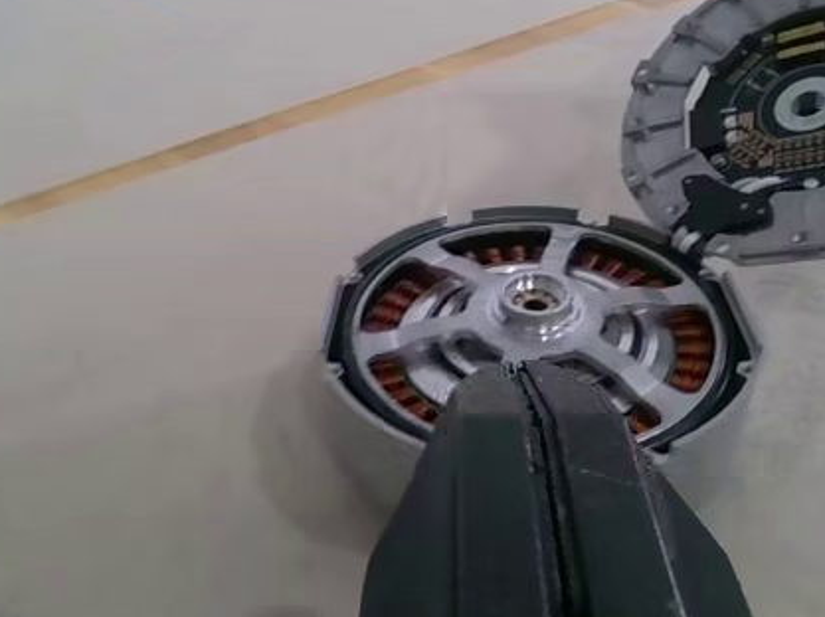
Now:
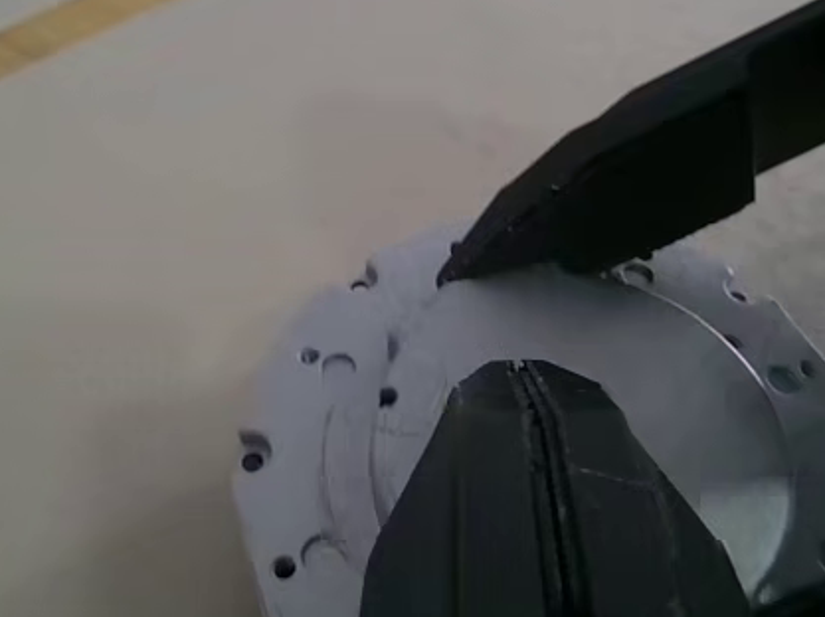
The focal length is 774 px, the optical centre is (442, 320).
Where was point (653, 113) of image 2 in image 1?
moved
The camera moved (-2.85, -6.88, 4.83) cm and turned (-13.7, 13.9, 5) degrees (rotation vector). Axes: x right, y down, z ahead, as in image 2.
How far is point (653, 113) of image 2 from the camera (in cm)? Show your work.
In image 1: it moved, so can't triangulate
Estimated depth ≈ 11.0 cm
